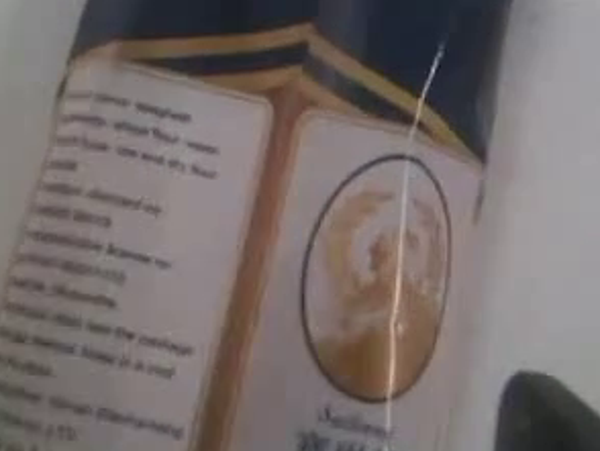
[request] Range to the long dark-blue packet @ (254,276), in mm? Roughly is fine. Digits only.
[reply] 188
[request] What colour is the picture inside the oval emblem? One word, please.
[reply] Gold
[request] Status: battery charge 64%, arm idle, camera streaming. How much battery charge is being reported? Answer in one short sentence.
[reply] The battery charge is 64%.
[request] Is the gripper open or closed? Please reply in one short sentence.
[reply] I can't tell, because only one dark rounded shape that may be a fingertip is visible at the edge.
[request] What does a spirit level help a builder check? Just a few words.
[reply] Whether a surface is level
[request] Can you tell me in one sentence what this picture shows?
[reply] A blurry close-up of a shiny dark-blue packet with pale printed panels, gold trim and an oval emblem, lying against a plain whitish background.
